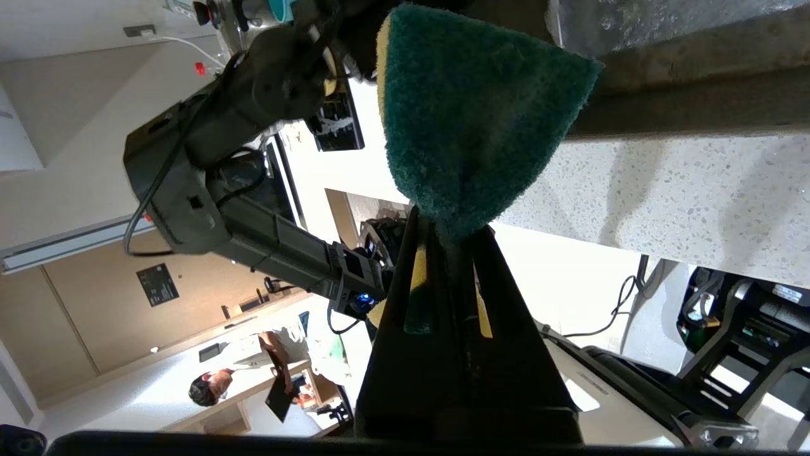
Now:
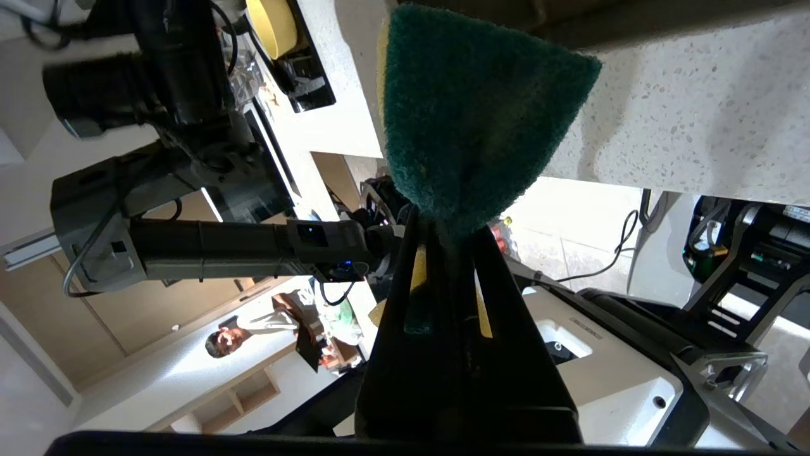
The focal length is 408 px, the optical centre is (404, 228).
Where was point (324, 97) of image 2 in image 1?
[349, 141]
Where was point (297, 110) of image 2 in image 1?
[320, 149]
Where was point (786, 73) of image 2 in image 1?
[787, 177]
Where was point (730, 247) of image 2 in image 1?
[722, 320]
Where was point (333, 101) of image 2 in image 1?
[357, 147]
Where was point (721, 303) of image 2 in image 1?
[713, 373]
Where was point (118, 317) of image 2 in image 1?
[97, 333]
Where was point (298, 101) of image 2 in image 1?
[322, 140]
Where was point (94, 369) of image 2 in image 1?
[63, 386]
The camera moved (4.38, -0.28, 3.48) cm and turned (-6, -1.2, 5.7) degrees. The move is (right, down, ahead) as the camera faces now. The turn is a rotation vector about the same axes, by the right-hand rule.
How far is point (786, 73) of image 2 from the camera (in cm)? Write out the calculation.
Same point in image 1: (787, 177)
Lens distortion: too large to triangulate
Depth by eye ≈ 19.3 cm
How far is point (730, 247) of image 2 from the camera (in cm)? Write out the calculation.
Same point in image 1: (722, 320)
Lens distortion: small
With the camera's turn undone = (722, 320) rotated by (6, 1.2, -5.7) degrees = (737, 245)
Disparity in x = 737 - 730 = 7 px, too small to triangulate
Depth by eye ≈ 83.0 cm
